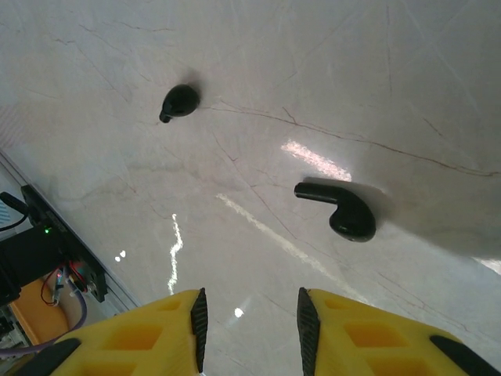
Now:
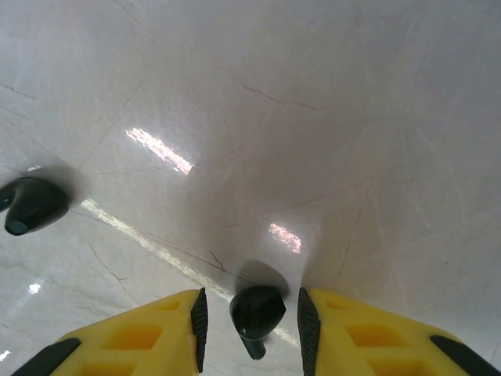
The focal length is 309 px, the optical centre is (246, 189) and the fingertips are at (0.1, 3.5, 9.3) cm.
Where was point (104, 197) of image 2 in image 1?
[215, 87]
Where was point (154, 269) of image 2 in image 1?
[252, 142]
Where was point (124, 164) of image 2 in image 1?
[221, 53]
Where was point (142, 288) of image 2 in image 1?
[247, 165]
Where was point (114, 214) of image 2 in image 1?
[223, 99]
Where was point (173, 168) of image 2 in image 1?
[247, 41]
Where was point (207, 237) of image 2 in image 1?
[278, 95]
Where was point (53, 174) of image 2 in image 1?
[189, 80]
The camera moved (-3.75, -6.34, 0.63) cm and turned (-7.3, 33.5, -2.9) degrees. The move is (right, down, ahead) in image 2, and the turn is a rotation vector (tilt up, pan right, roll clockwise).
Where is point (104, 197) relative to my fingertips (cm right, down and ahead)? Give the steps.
In image 1: (215, 87)
Lens distortion: small
Corrected for the turn = (215, 87) rotated by (7.3, -33.5, 2.9) degrees = (-7, -5)
Disparity in y = -5 − 197 = -202 px
Pixels from centre = -5 − 189 = -194 px
Depth = (focal length × move down − pixels from centre × move ahead) ÷ disparity = (309 × (-6.34) − (-194) × 0.63) ÷ (-202) = (-1959.06 − (-122.22)) ÷ (-202) = -1836.84 ÷ (-202) = 9.1 cm
Right of the camera = (x − centre x) × depth ÷ focal length = (104 − 246) × 9.1 ÷ 309 = -4.2 cm
Down from the camera = (y − centre y) × depth ÷ focal length = (197 − 189) × 9.1 ÷ 309 = 0.2 cm
From the fingertips = (right, down, depth) − fingertips = (-4.2, 0.2, 9.1) − (0.1, 3.5, 9.3) = (-4.3, -3.3, -0.2) cm
Would closing now pinch that exact spot? no
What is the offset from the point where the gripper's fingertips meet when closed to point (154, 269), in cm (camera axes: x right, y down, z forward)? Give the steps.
In image 1: (252, 142)
Lens distortion: small
Corrected for the turn = (252, 142) rotated by (7.3, -33.5, 2.9) degrees = (51, 82)
Disparity in y = 82 − 269 = -187 px
Pixels from centre = 82 − 189 = -107 px
Depth = (focal length × move down − pixels from centre × move ahead) ÷ disparity = (309 × (-6.34) − (-107) × 0.63) ÷ (-187) = (-1959.06 − (-67.41)) ÷ (-187) = -1891.65 ÷ (-187) = 10.1 cm
Right of the camera = (x − centre x) × depth ÷ focal length = (154 − 246) × 10.1 ÷ 309 = -3.0 cm
Down from the camera = (y − centre y) × depth ÷ focal length = (269 − 189) × 10.1 ÷ 309 = 2.6 cm
From the fingertips = (right, down, depth) − fingertips = (-3.0, 2.6, 10.1) − (0.1, 3.5, 9.3) = (-3.1, -0.9, 0.8) cm
Would closing now pinch that exact spot? maybe
